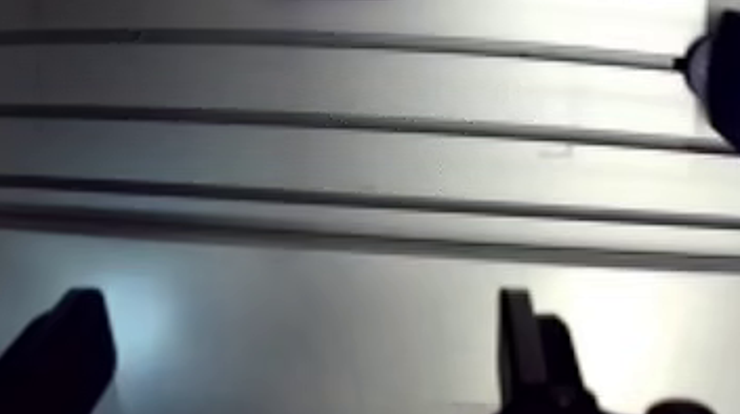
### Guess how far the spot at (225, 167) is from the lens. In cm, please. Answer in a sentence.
From where the picture was taken, the spot at (225, 167) is about 50.3 cm away.

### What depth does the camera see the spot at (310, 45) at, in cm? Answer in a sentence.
In this image, the depth of the spot at (310, 45) is roughly 47.3 cm.

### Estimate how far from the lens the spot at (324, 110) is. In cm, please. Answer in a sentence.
From the viewpoint of this photo, the spot at (324, 110) is 48.5 cm away.

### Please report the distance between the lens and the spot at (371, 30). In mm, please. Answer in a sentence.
Seen from the camera, the spot at (371, 30) lies at a depth of 465 mm.

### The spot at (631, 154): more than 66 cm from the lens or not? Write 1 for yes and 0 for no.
0

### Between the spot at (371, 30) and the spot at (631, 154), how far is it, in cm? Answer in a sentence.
The spot at (371, 30) lies at a distance from the spot at (631, 154) of about 17.5 cm.

